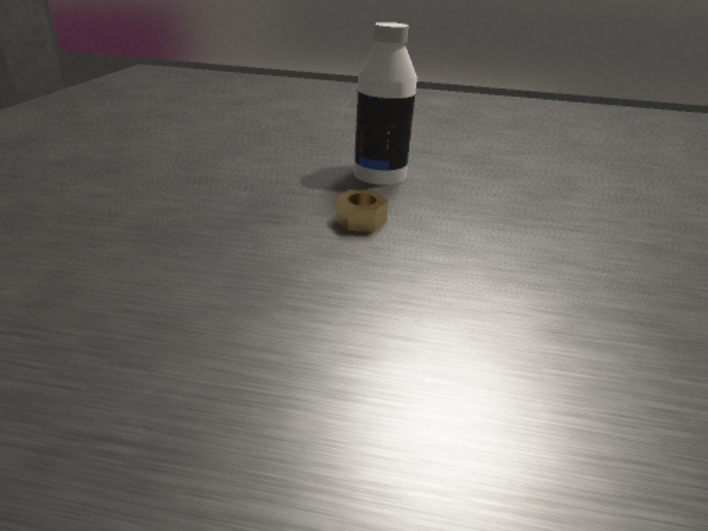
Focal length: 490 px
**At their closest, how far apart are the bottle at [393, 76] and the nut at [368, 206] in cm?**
6

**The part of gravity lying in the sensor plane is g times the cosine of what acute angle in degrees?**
32

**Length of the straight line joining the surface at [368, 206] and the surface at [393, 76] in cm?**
13

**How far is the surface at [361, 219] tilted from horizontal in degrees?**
90

